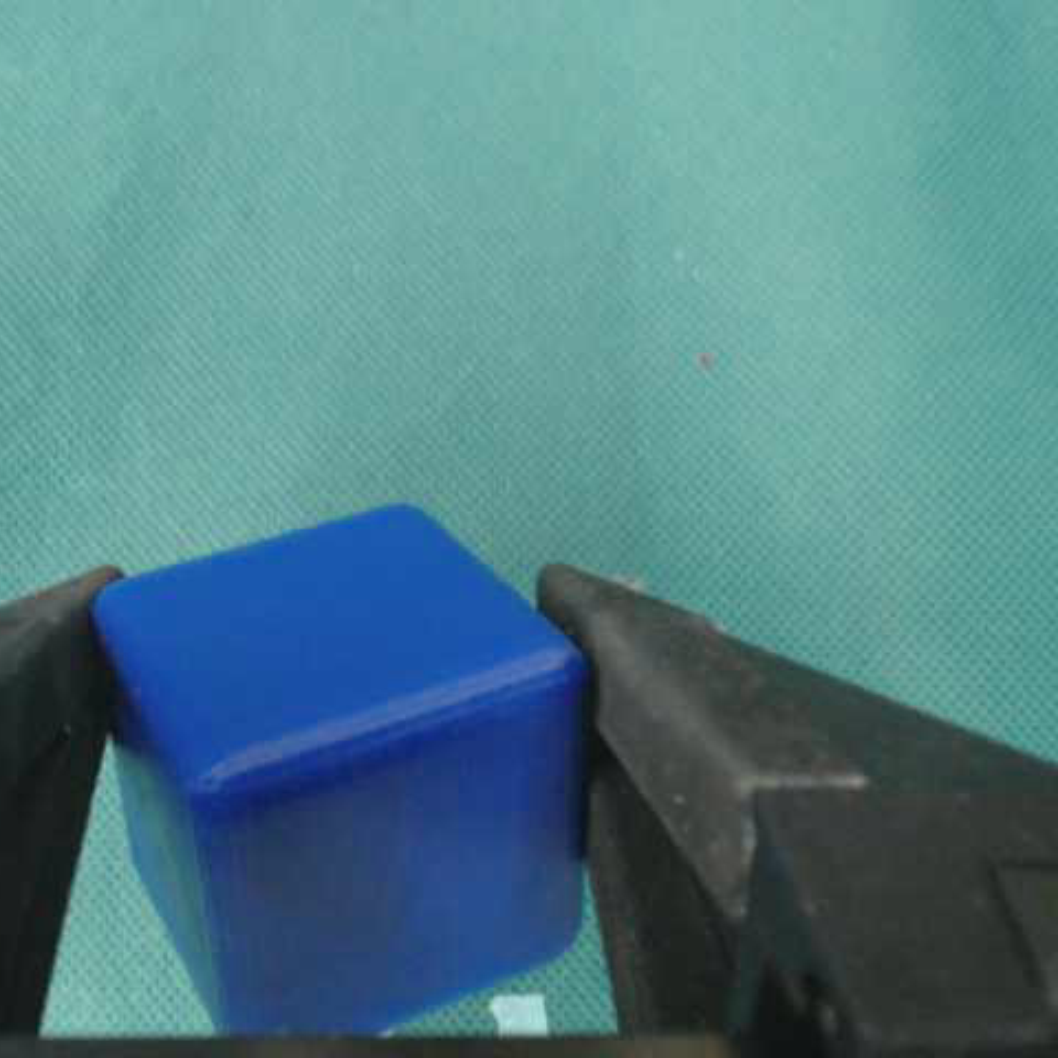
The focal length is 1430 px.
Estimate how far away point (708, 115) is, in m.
0.231
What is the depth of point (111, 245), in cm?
22.9
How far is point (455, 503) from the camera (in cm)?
21.9
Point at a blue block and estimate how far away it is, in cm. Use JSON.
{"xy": [349, 761], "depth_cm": 11.6}
